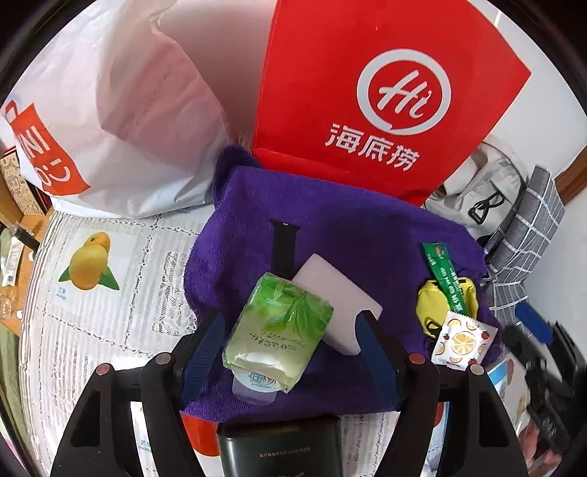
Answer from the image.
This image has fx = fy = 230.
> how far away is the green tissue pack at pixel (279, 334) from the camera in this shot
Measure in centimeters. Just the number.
14.1
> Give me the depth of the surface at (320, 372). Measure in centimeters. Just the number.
17.2
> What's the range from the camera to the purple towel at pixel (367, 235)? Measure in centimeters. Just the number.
24.3
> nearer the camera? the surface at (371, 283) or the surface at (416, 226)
surface at (371, 283)
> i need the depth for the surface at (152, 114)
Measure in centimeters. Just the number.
10.2
